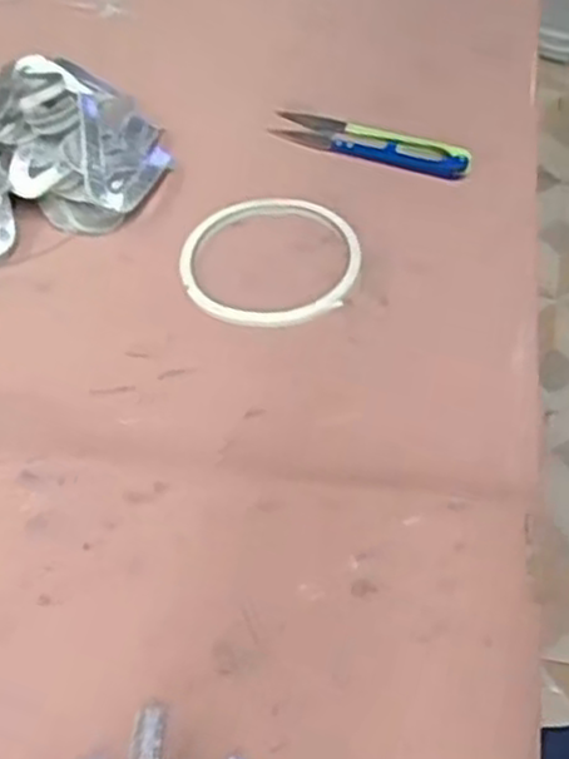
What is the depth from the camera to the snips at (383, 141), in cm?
51.6
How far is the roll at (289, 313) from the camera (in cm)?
45.1
